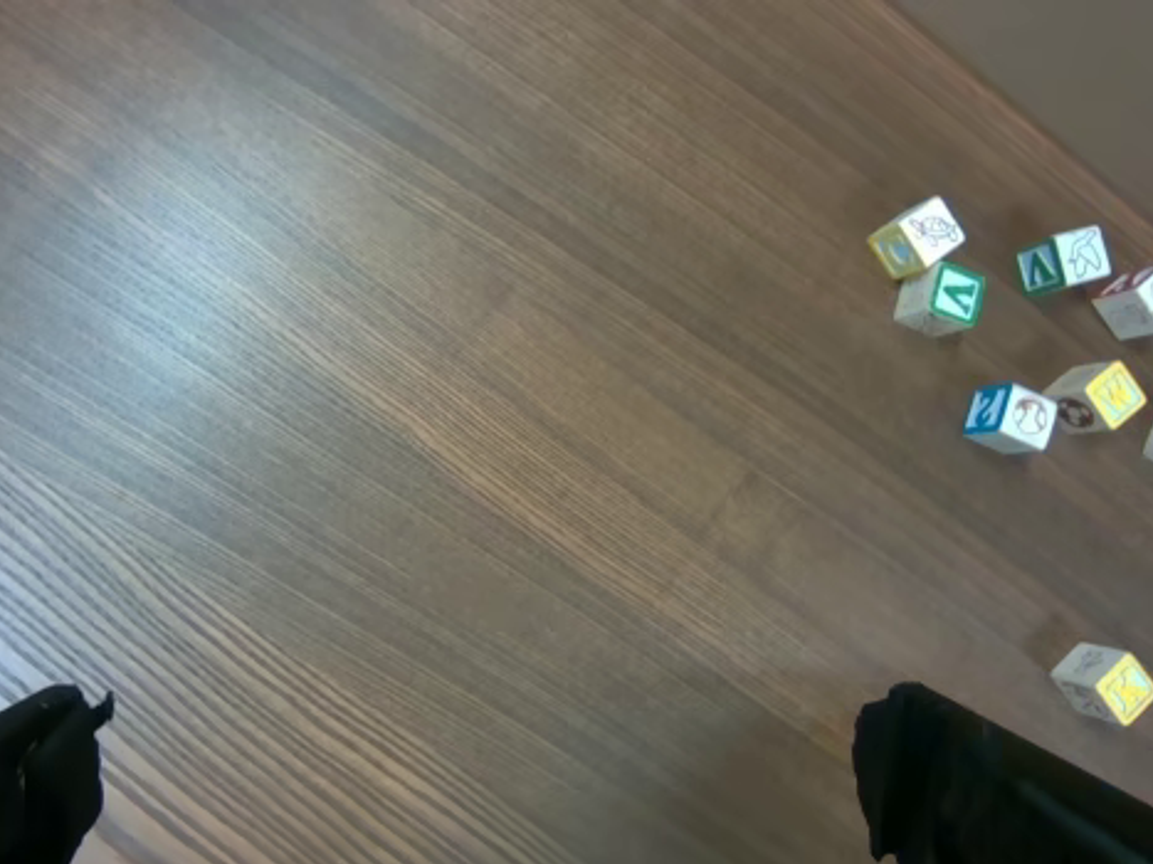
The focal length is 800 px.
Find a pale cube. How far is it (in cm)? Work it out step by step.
Position in the image: (1099, 677)
Opposite edges: (1078, 710), (1132, 656)
Size in pixels = sqrt((1132 - 1078)^2 + (710 - 656)^2) = 76 px
Actual size ≈ 4.2 cm
Depth = focal length * actual size / size in pixels = 800 * 4.2 / 76 = 44.2 cm
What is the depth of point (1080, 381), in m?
0.460
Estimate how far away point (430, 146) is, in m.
0.436
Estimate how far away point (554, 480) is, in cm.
43.1
